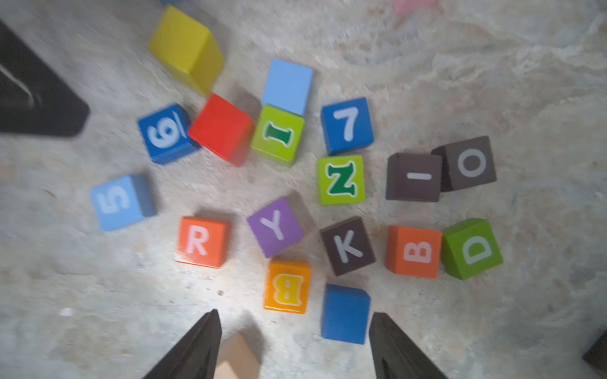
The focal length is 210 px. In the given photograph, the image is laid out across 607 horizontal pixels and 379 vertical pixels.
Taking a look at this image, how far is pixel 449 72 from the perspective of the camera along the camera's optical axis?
0.16 metres

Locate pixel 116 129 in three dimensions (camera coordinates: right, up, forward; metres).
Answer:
(-0.137, 0.052, 0.164)

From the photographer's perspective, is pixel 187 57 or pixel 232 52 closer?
pixel 187 57

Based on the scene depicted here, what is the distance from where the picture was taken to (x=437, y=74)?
0.16 metres

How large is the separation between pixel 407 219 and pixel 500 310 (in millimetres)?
94

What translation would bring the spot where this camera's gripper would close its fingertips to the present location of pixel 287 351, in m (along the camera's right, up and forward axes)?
(-0.005, -0.055, 0.064)

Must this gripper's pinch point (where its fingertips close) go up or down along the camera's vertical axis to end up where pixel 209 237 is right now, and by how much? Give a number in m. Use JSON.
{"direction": "up", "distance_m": 0.028}

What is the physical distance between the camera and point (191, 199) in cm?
16.2

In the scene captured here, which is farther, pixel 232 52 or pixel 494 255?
pixel 232 52

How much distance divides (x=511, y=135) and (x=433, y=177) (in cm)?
7.6

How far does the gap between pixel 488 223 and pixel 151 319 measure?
0.25 m

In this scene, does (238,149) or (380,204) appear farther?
(380,204)

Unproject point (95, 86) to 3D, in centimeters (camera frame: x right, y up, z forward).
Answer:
(-15.4, 8.4, 16.6)

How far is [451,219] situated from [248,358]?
0.18 m

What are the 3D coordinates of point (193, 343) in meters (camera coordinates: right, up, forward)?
(-0.033, -0.044, 0.070)

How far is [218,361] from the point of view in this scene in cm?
13.4

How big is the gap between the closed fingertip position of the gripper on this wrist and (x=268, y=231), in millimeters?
61

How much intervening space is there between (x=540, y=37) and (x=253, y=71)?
0.21 metres

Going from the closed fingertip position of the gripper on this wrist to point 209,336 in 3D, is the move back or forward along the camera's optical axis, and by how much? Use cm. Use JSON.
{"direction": "back", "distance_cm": 1.8}

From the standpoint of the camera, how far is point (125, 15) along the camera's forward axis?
0.17 m

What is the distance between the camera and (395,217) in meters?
0.16

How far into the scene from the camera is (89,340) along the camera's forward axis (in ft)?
0.54

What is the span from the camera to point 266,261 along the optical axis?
160 millimetres

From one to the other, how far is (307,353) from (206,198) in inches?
5.21

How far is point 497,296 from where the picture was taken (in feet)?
0.52
